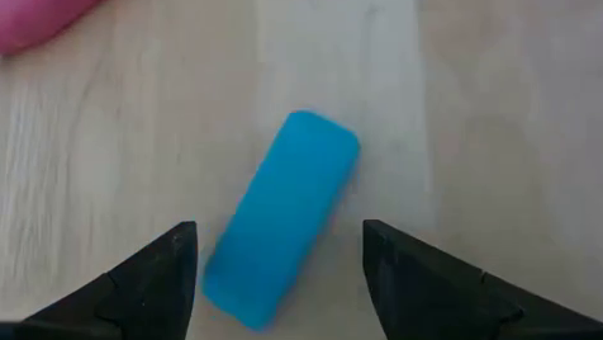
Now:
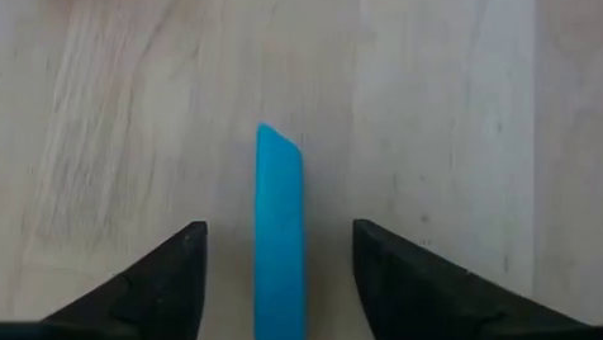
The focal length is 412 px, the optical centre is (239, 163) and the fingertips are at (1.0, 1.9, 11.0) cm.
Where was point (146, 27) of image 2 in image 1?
[75, 94]
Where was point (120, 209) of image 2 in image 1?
[68, 265]
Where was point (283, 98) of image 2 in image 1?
[198, 139]
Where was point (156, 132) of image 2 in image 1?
[92, 189]
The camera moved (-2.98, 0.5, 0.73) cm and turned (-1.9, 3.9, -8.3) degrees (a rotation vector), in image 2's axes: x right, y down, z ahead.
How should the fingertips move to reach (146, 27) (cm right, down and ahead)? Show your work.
Same point in image 1: (75, 94)
Lens distortion: small
Without the rotation = (75, 94) rotated by (1.9, -3.9, 8.3) degrees = (54, 52)
Shift in x = 54 - 146 = -92 px
Pixels from centre = 54 - 239 = -185 px
Depth = (focal length × move right - pixels from centre × move ahead) / shift = (412 × (-2.98) - (-185) × 0.73) / (-92) = (-1227.76 - (-135.05)) / (-92) = -1092.71 / (-92) = 11.9 cm
Right of the camera = (x - centre x) × depth / focal length = (146 - 239) × 11.9 / 412 = -2.7 cm
Down from the camera = (y - centre y) × depth / focal length = (27 - 163) × 11.9 / 412 = -3.9 cm
Offset = (right, down, depth) - fingertips = (-2.7, -3.9, 11.9) - (1.0, 1.9, 11.0) = (-3.7, -5.8, 0.9) cm
Between the fingers? no
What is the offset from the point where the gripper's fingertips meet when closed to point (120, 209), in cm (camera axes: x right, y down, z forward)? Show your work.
Same point in image 1: (68, 265)
Lens distortion: small
Without the rotation = (68, 265) rotated by (1.9, -3.9, 8.3) degrees = (23, 225)
Shift in x = 23 - 120 = -97 px
Pixels from centre = 23 - 239 = -216 px
Depth = (focal length × move right - pixels from centre × move ahead) / shift = (412 × (-2.98) - (-216) × 0.73) / (-97) = (-1227.76 - (-157.68)) / (-97) = -1070.08 / (-97) = 11.0 cm
Right of the camera = (x - centre x) × depth / focal length = (120 - 239) × 11.0 / 412 = -3.2 cm
Down from the camera = (y - centre y) × depth / focal length = (209 - 163) × 11.0 / 412 = 1.2 cm
Offset = (right, down, depth) - fingertips = (-3.2, 1.2, 11.0) - (1.0, 1.9, 11.0) = (-4.2, -0.7, 0.0) cm
Between the fingers? maybe
